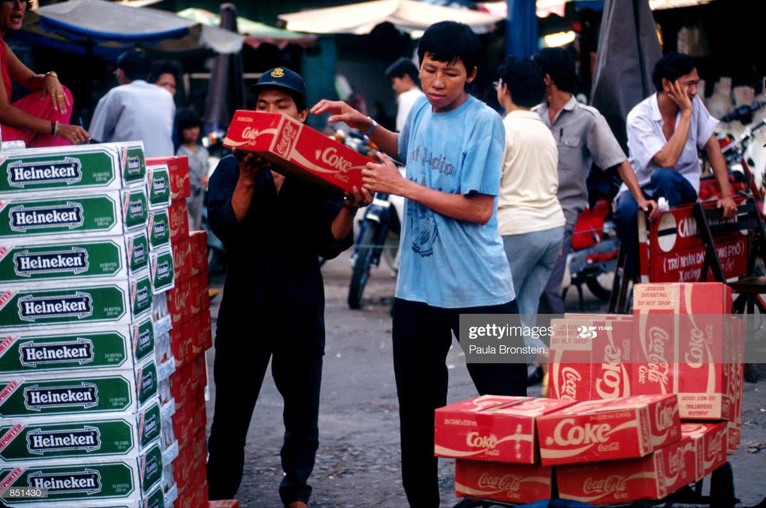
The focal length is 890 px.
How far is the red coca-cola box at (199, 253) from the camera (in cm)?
379.3
